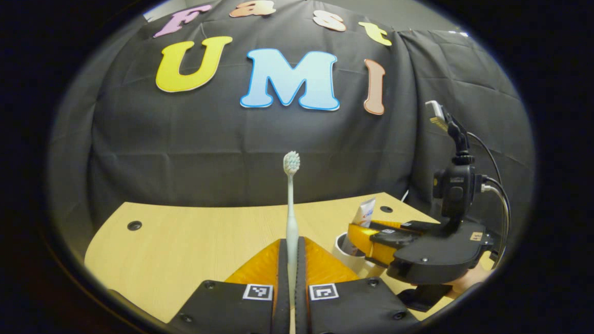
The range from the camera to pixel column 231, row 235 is 40.0 centimeters.
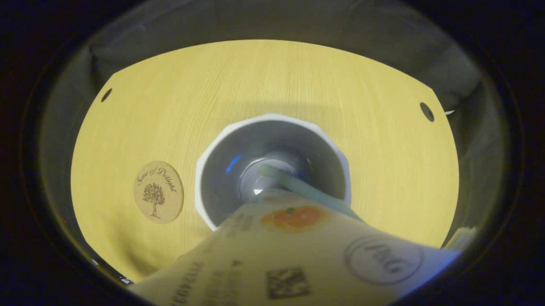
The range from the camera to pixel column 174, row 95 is 19.8 centimeters.
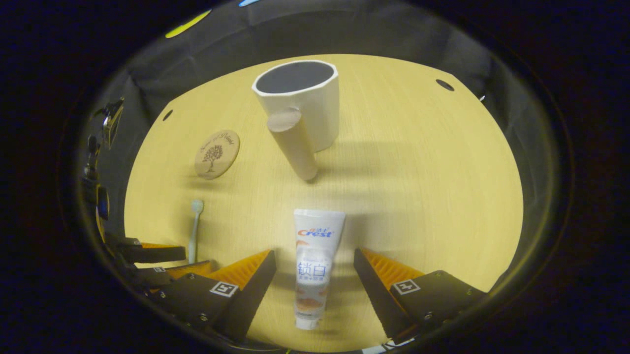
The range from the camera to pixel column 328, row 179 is 17.1 centimeters.
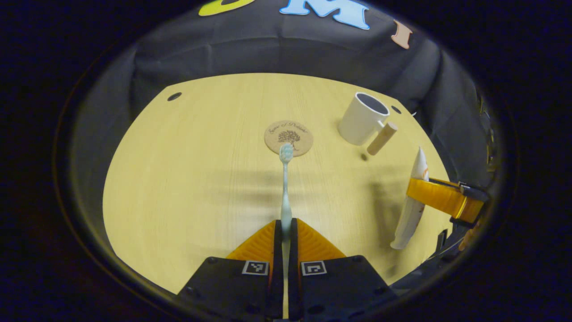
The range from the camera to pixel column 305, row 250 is 8.9 centimeters.
